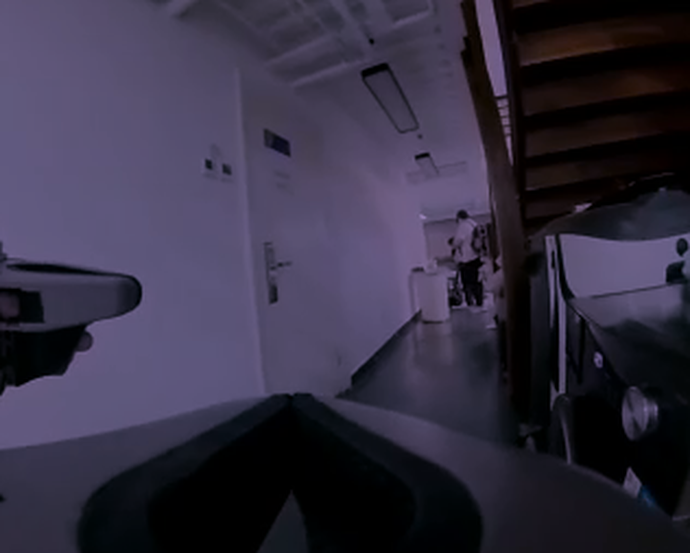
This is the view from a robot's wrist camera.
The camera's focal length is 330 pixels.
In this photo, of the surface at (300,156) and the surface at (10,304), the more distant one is the surface at (300,156).
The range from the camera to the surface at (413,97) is 2.96 meters.
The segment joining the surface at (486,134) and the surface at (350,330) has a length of 1.78 meters.
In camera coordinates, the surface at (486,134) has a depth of 1.98 meters.
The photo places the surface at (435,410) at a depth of 2.13 meters.
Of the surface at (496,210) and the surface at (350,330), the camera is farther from the surface at (350,330).
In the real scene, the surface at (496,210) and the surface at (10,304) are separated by 2.23 meters, point to point.
